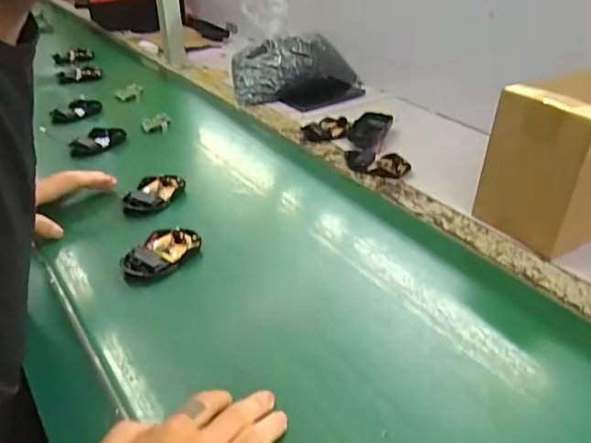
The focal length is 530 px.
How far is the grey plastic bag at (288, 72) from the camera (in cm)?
101.6
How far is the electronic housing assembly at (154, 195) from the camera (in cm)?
71.3
